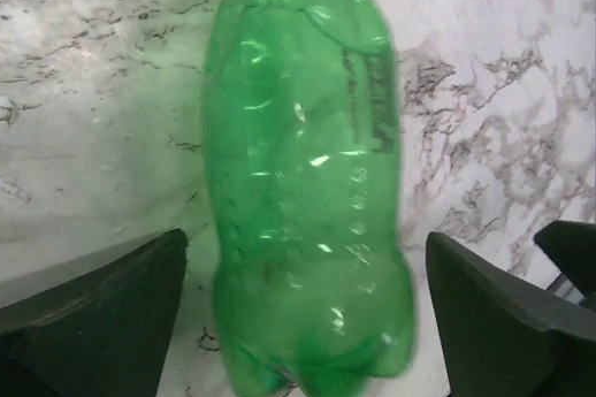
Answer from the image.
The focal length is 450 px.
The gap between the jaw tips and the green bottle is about 0.032 m.
